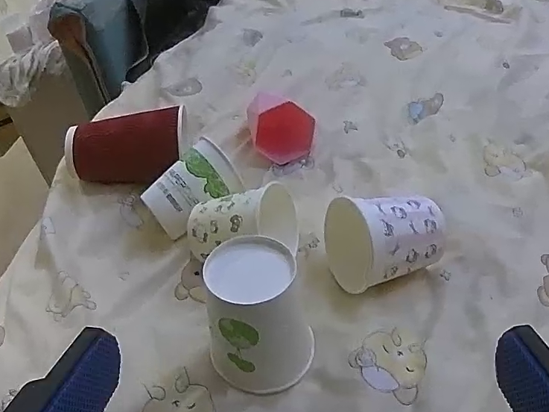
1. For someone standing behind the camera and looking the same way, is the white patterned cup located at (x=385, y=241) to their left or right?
right
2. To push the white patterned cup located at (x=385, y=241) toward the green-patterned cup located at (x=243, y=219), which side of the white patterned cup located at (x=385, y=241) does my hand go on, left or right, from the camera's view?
right
